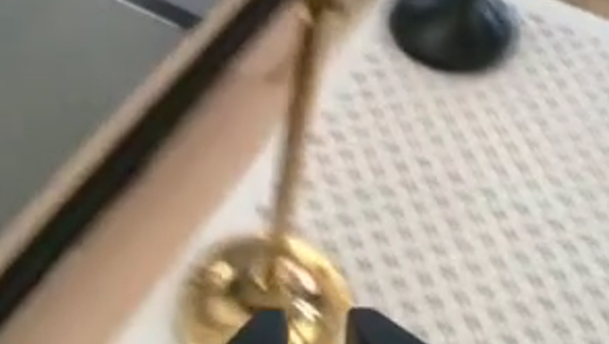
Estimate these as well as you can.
Operator: Could you figure out which of pixel (266, 56) and pixel (164, 23) is farther away?
Robot: pixel (164, 23)
Operator: What's the camera depth reading for pixel (460, 181)? No need to be exact. Write numbers in words.
Robot: thirty-two centimetres
Operator: Range to pixel (485, 154)? No need to be exact. Write numbers in words.
Robot: thirty-three centimetres
Operator: Need the camera-distance difference: pixel (390, 50) minus pixel (448, 214). No need to be exact. Write numbers in words.
Robot: six centimetres
Operator: Along the viewing direction, how far away is pixel (527, 280)? No need to be exact. Write numbers in words.
Robot: twenty-nine centimetres
